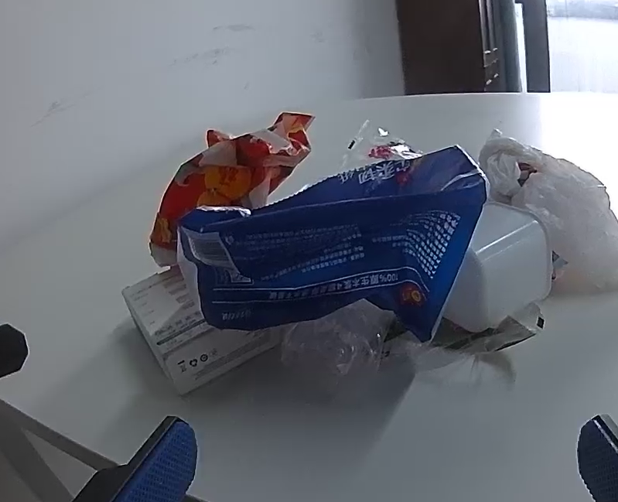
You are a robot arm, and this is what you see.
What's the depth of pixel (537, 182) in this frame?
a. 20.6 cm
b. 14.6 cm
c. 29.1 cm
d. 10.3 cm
c
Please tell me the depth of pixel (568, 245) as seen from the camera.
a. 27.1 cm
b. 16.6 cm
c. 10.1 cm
a
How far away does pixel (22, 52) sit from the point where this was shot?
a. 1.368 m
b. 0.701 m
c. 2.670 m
b
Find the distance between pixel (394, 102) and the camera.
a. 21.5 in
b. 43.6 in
b
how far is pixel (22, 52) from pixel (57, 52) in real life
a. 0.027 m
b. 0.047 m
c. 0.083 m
c
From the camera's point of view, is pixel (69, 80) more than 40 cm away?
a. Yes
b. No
a
